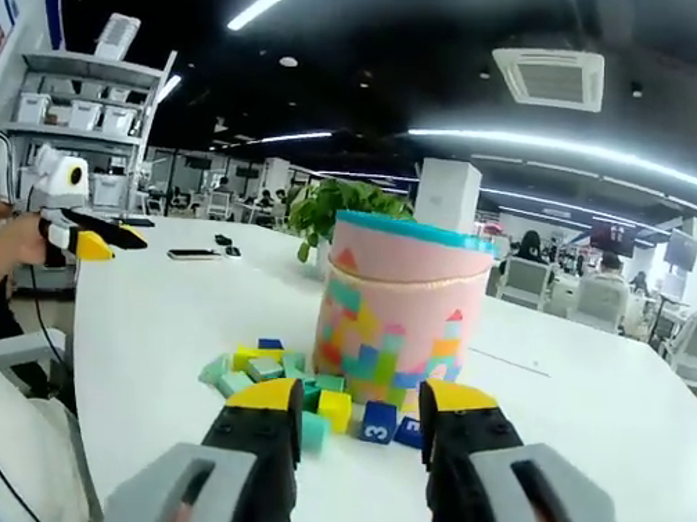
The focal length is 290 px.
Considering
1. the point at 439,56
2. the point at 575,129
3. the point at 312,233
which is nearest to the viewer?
the point at 312,233

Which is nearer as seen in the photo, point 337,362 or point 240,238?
point 337,362

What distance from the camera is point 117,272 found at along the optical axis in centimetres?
48.0

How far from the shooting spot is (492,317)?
742 millimetres

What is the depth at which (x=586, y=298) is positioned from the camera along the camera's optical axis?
1781 millimetres

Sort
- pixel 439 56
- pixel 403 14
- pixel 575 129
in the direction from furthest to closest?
1. pixel 575 129
2. pixel 439 56
3. pixel 403 14

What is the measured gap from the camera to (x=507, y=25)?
4.787 feet

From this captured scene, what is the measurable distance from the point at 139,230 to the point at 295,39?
2.67m

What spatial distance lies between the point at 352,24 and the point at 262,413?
2.96m

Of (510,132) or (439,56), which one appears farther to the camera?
(510,132)

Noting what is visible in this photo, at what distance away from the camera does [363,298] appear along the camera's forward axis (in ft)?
0.92

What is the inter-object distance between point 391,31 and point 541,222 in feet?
16.66

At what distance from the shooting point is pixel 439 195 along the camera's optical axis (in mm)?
5285

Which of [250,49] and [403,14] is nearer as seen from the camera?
[403,14]

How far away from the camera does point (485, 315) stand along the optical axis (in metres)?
0.76

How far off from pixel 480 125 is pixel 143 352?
429.2 centimetres

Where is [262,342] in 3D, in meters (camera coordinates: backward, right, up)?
(-0.359, -0.112, -0.107)

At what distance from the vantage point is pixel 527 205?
17.613 feet

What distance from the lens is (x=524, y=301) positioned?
235.9cm

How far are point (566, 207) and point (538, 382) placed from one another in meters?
6.41

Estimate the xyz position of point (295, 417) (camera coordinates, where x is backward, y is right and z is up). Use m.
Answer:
(-0.085, -0.017, -0.051)

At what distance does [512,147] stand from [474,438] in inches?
205.60

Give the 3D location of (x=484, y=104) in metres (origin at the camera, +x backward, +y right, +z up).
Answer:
(-2.874, 1.646, 1.881)
